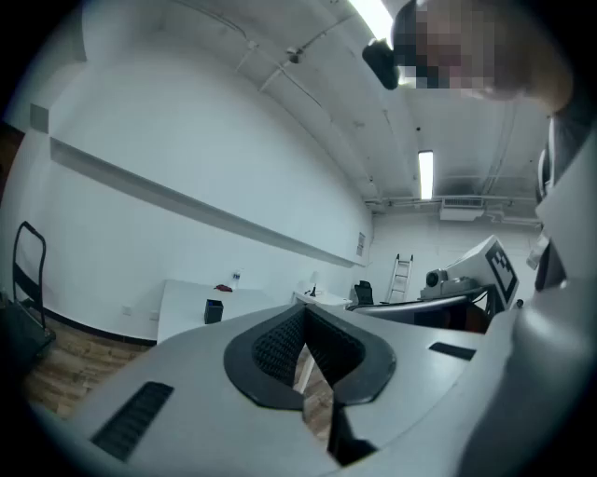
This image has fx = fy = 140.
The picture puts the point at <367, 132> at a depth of 1.40 metres.
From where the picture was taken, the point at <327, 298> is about 1.62 metres away.
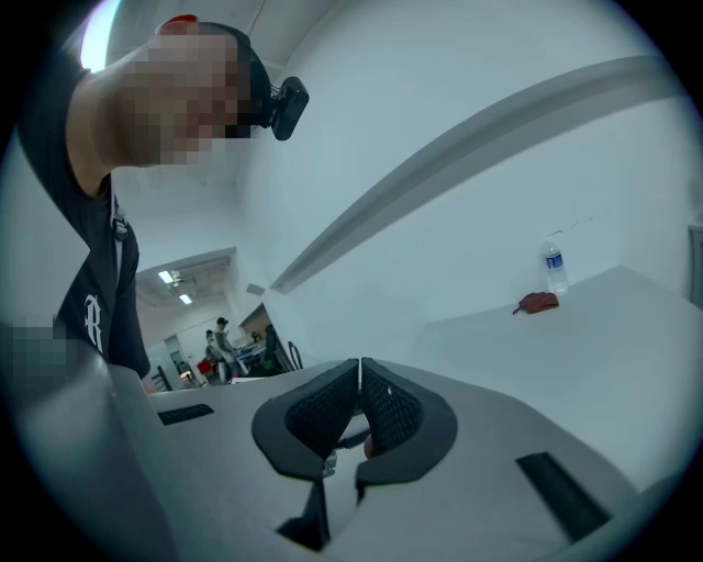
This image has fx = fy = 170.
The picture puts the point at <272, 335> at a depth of 2.00 metres.
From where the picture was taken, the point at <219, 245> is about 1.33 metres away.
